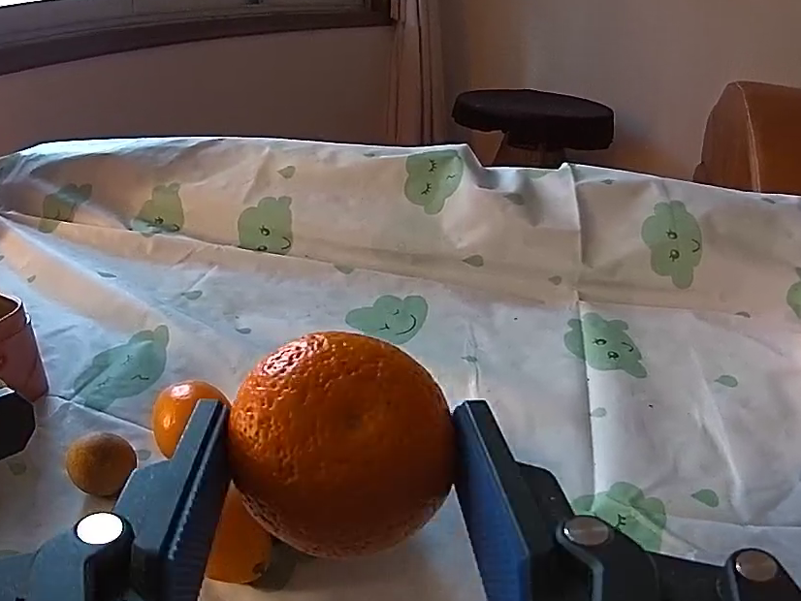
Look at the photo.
Comparing the larger orange at column 338, row 425 with the small orange at column 172, row 407, the object at greater depth is the small orange.
A string stretched from the small orange at column 172, row 407 to the larger orange at column 338, row 425 would measure 142 millimeters.
The physical width of the larger orange at column 338, row 425 comes out to 42 millimeters.
